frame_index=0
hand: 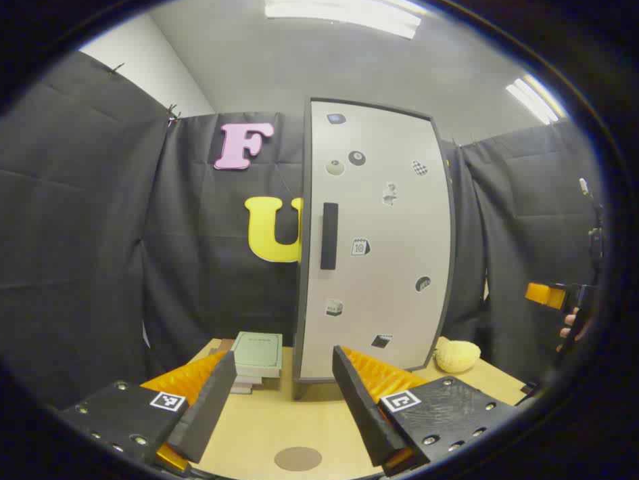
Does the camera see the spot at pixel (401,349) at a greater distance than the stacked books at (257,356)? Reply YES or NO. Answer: NO.
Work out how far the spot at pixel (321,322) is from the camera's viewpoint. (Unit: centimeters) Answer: 44 cm.
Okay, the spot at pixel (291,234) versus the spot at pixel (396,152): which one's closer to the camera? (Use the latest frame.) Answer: The spot at pixel (396,152).
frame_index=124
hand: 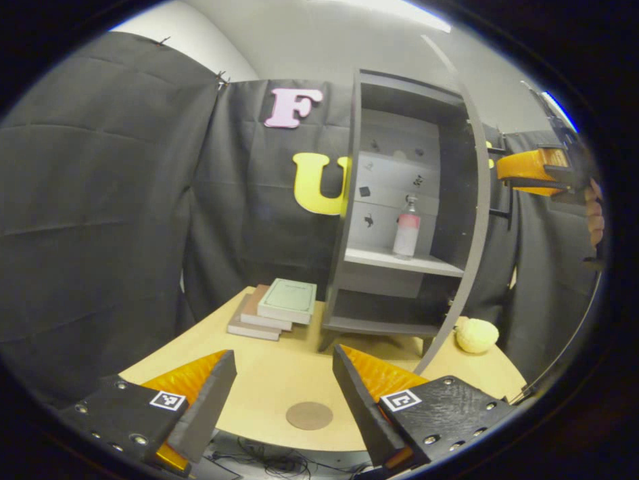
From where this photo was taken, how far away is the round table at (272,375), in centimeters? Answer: 43 cm.
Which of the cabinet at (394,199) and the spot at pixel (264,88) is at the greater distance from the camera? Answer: The spot at pixel (264,88).
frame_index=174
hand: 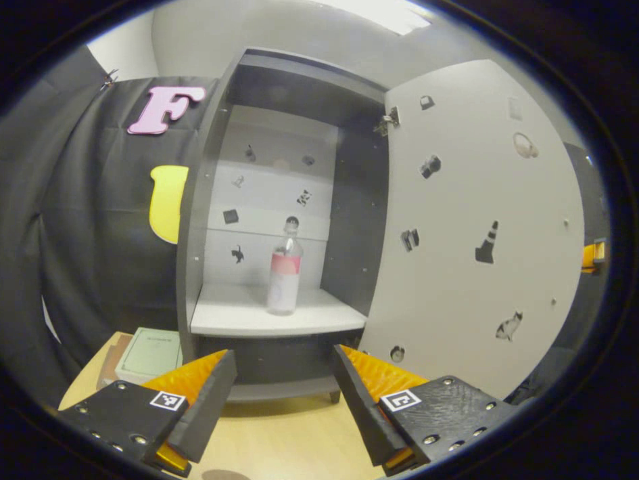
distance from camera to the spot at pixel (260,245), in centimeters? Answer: 60 cm.
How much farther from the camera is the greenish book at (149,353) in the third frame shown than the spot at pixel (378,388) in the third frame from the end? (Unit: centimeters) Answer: 28 cm.
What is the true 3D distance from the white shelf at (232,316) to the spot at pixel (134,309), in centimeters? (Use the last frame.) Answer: 54 cm.
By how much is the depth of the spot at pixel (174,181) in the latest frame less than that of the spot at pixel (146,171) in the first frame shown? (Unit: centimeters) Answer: 15 cm.
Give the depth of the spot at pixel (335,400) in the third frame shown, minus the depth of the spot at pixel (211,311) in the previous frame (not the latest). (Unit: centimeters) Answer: -51 cm.
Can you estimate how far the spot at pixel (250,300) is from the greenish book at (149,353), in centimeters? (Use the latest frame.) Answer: 35 cm.
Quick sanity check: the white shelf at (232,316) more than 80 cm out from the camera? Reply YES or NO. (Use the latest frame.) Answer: NO.
